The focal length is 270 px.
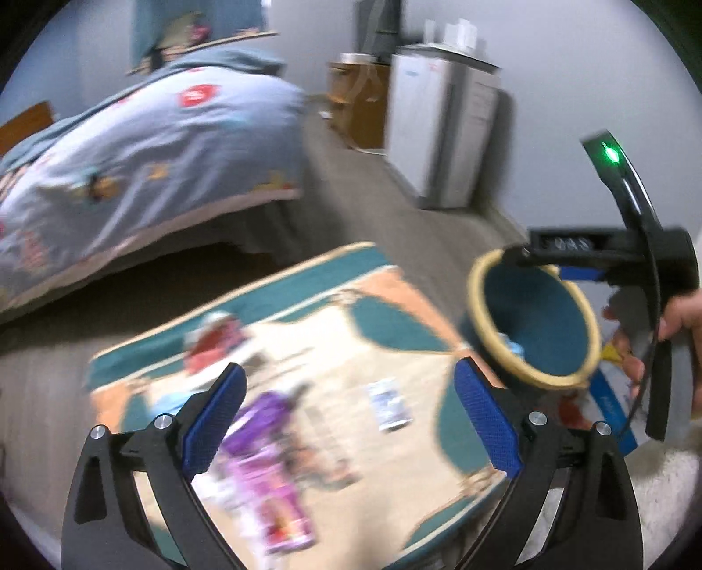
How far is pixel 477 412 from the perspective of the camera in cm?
8.5

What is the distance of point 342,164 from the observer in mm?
1191

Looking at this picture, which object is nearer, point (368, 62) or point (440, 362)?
point (440, 362)

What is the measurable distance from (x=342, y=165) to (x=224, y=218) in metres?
0.844

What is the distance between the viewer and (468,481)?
0.212m

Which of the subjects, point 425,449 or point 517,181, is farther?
point 517,181

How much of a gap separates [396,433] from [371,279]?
0.708 ft

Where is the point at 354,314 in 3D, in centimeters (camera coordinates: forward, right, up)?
(35.3, 0.4, -3.2)

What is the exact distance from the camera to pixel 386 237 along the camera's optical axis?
2.737 ft

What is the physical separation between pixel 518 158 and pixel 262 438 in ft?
3.320

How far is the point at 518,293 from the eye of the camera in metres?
0.459

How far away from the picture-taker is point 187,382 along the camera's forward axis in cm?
27.5

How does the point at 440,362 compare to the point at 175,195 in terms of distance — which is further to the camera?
the point at 175,195

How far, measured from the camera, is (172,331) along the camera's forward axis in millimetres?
309

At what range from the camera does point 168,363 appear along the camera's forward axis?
0.939 feet

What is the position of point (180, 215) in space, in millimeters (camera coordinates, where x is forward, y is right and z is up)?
(420, -322, 140)

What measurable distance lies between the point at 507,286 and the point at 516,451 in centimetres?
47.4

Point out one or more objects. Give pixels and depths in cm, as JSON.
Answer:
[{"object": "wooden cabinet", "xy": [360, 101], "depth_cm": 111.6}, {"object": "purple wrapper", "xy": [268, 465], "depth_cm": 22.0}, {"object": "patterned tabletop", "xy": [325, 351], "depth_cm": 31.8}, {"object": "small white packet", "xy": [388, 404], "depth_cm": 27.7}, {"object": "blue cartoon quilt", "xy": [145, 132], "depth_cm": 33.7}, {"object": "white appliance", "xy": [443, 127], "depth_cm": 71.2}]
